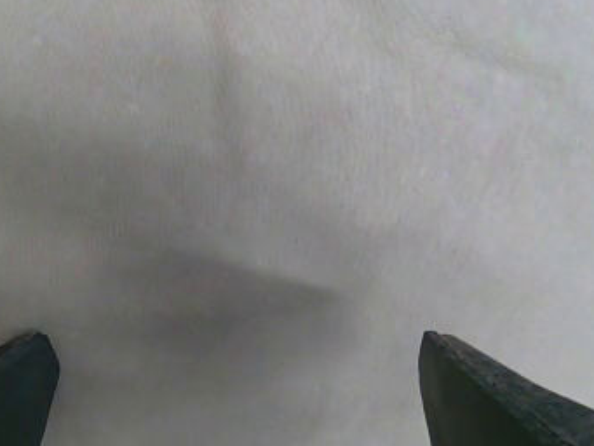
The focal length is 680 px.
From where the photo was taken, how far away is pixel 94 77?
5.66 inches

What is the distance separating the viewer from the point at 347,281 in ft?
0.56

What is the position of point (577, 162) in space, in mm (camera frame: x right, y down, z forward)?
(75, -16, 188)

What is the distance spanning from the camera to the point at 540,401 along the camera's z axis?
0.337 ft

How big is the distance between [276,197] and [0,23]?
6.9 centimetres

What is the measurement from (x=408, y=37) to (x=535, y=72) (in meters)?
0.04

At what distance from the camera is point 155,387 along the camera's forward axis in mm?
158

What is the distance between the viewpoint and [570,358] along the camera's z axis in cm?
19.8

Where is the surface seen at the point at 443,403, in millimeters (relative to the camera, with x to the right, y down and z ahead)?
(29, 36, 134)

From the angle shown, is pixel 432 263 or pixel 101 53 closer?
pixel 101 53

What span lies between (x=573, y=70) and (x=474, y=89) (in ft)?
0.10

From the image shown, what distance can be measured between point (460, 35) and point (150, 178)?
0.08 m

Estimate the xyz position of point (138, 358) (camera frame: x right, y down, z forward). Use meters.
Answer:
(-0.037, 0.031, 0.156)

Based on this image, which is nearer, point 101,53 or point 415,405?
point 101,53

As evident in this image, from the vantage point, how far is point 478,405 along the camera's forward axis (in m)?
0.11

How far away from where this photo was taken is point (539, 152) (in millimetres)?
183

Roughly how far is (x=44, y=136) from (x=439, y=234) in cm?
9.9

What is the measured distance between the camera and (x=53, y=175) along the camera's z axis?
14.4 centimetres

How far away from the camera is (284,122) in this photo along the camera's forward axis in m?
0.16

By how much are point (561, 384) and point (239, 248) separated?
10.6 cm
